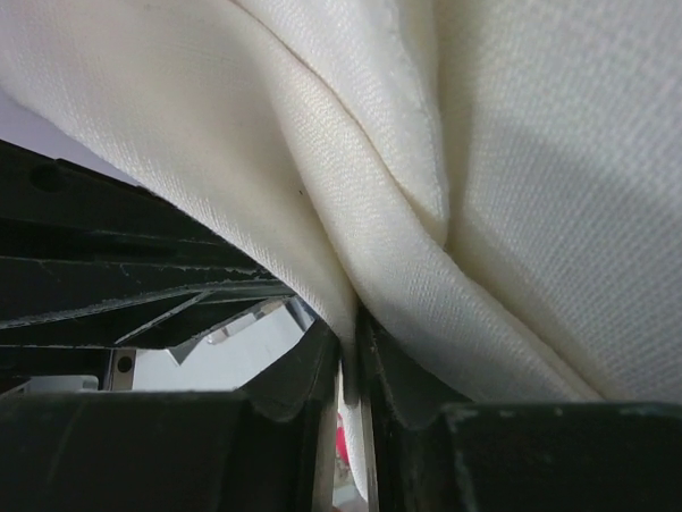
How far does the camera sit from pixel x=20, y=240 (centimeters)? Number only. 11.4
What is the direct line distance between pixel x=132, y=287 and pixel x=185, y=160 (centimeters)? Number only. 4.1
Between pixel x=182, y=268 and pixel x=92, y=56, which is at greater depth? pixel x=182, y=268
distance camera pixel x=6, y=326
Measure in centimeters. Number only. 11.0
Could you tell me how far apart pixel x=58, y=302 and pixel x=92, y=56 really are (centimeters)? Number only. 6.0
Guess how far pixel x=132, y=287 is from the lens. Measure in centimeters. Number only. 11.8
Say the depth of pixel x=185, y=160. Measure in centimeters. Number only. 9.9
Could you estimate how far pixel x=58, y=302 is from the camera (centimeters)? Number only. 11.3
